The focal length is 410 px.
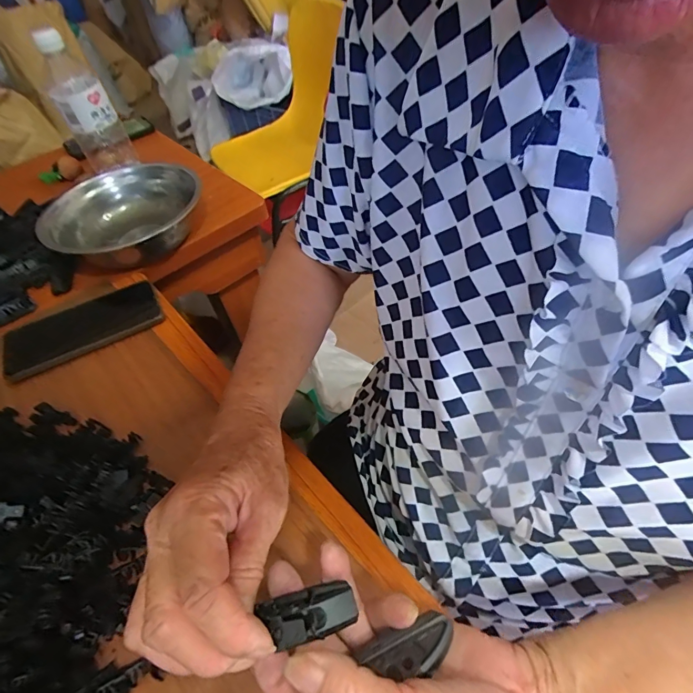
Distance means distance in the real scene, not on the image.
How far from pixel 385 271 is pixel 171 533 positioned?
210mm

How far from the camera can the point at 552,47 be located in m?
0.15

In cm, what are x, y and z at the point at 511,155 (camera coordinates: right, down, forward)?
(6.7, -7.8, 16.8)

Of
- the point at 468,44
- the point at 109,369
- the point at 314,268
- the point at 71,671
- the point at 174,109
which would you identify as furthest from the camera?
the point at 174,109

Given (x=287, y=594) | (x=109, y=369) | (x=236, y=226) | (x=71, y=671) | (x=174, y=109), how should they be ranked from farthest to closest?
1. (x=174, y=109)
2. (x=236, y=226)
3. (x=109, y=369)
4. (x=71, y=671)
5. (x=287, y=594)

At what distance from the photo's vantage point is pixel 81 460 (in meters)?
0.34

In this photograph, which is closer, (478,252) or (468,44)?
(468,44)

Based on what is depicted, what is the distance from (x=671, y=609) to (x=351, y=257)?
304 mm

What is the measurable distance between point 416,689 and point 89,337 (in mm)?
465

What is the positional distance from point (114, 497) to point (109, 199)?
1.512 feet

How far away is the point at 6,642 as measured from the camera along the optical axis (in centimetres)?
25.3

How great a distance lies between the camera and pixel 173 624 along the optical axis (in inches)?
6.70

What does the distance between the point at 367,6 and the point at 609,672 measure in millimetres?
350

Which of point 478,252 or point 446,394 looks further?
point 446,394

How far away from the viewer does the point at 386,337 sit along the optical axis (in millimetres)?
325

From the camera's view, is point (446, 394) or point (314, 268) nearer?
point (446, 394)

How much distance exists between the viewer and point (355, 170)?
277mm

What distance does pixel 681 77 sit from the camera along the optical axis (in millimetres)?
139

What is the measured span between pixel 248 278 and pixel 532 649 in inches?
24.73

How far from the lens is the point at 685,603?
0.21 metres

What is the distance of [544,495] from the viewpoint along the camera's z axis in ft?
0.82

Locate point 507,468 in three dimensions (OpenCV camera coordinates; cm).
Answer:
(10.1, 7.7, 25.8)

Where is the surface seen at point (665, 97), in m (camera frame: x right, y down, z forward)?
(0.112, -0.087, 0.144)
